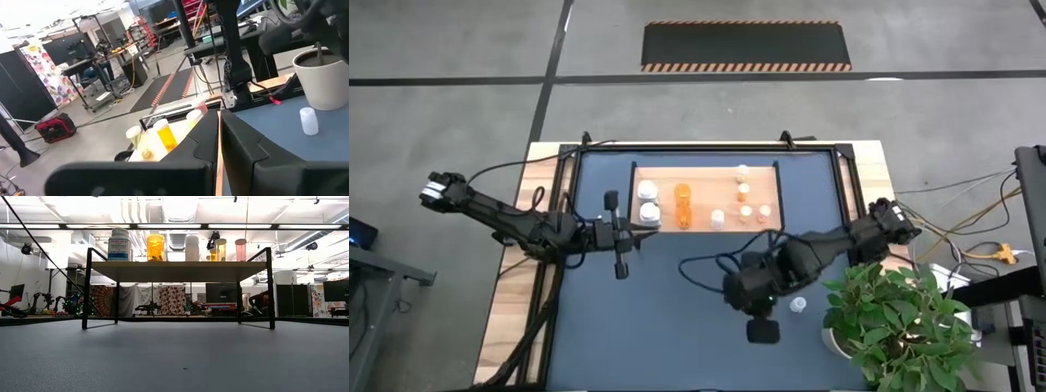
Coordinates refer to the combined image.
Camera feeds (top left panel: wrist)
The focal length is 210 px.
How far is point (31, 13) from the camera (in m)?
4.32
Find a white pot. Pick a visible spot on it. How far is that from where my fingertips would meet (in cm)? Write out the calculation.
Where the fingertips would meet: at (219, 118), depth ≈ 11.0 cm
White pot: at (322, 80), depth ≈ 50.4 cm
Ahead = object depth - fingertip depth = 50.4 - 11.0 = 39.4 cm
Right of the fingertips ≈ 28.7 cm
Down from the fingertips ≈ -2.3 cm
Straight-line distance = √(ahead² + right² + down²) = √(39.4² + 28.7² + (-2.3)²) = 48.8 cm
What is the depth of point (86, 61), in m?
3.83
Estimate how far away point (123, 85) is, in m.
4.35
